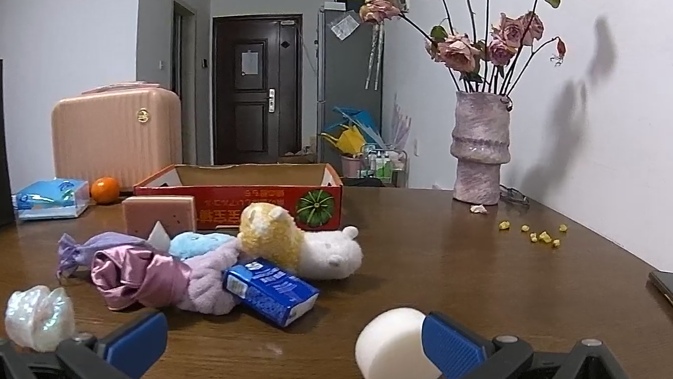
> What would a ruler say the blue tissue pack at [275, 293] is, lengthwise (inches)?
3.1 inches
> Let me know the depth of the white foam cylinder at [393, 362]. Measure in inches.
9.1 inches
